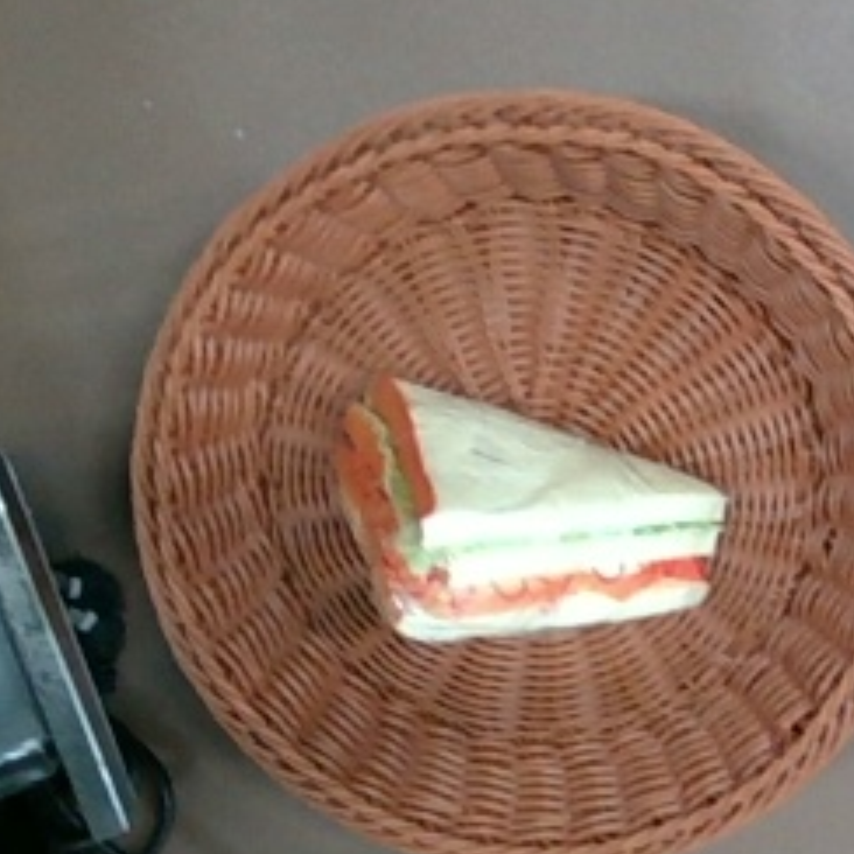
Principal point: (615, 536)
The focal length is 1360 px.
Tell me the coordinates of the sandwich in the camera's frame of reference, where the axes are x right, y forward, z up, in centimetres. (-3.6, 43.5, 0.3)
